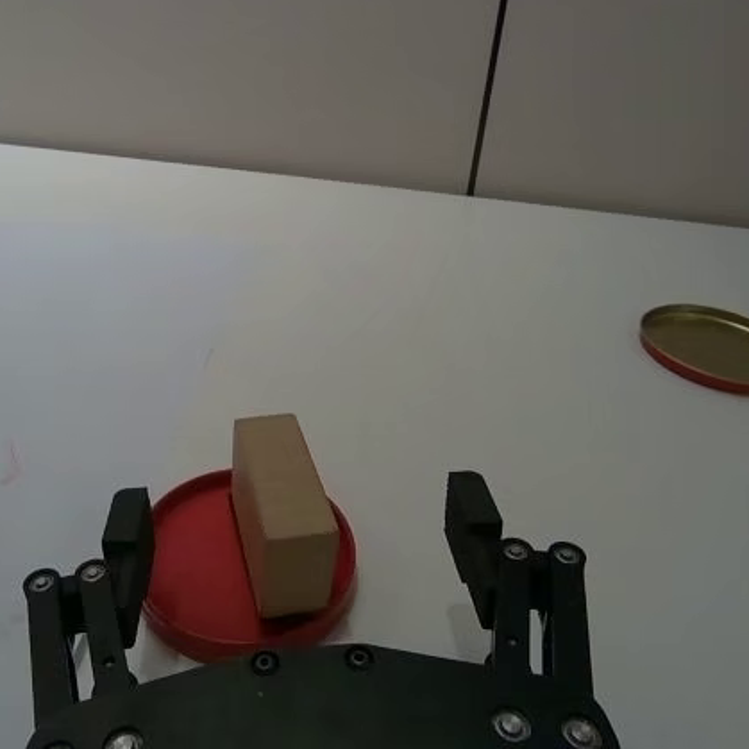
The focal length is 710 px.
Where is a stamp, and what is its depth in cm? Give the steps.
Position in the image: (285, 506)
Opposite edges: (265, 415), (304, 613)
Apparent size = √((304 − 265)² + (613 − 415)²) = 202 px
Actual size ≈ 5.3 cm
Depth = focal length × actual size ÷ apparent size = 710 × 5.3 ÷ 202 = 18.6 cm
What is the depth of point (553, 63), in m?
0.423
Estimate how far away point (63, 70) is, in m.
0.491
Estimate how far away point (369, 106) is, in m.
0.460
